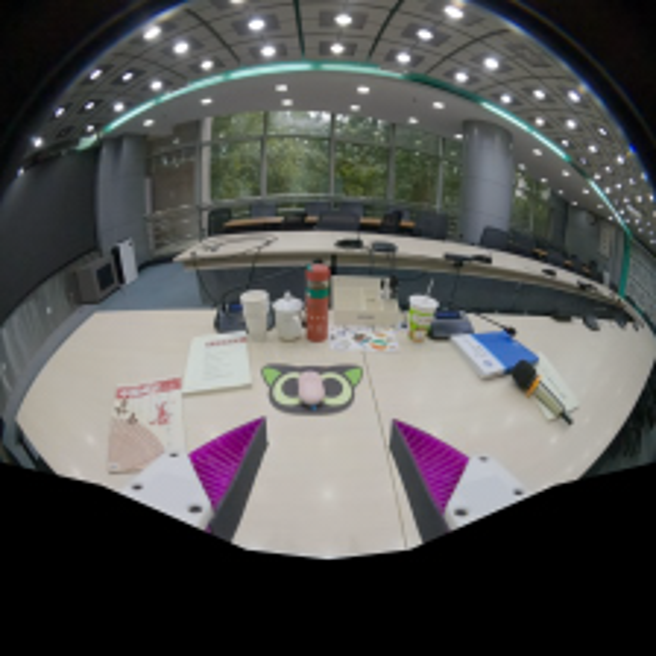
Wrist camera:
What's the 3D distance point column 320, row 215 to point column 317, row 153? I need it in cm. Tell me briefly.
About 279 centimetres, straight-line.
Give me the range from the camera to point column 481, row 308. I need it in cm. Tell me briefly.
It's 259 centimetres away.
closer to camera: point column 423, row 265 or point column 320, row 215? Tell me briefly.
It's point column 423, row 265.
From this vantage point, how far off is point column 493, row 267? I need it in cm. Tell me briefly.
Roughly 183 centimetres from the viewpoint.
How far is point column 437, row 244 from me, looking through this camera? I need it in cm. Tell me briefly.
About 231 centimetres.
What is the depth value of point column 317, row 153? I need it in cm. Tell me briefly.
Roughly 427 centimetres from the viewpoint.
